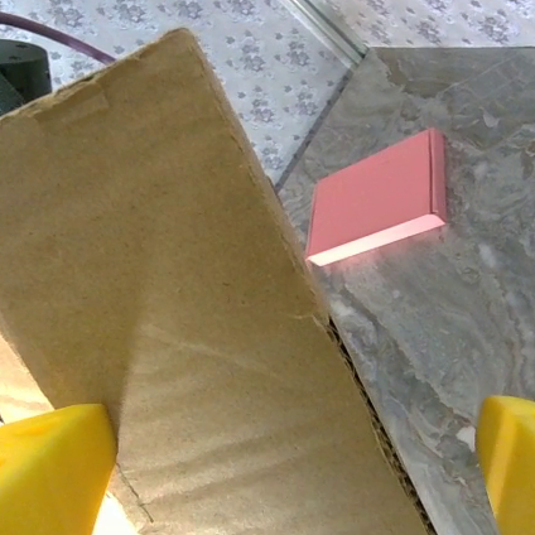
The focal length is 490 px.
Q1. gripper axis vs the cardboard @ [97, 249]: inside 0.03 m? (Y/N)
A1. N

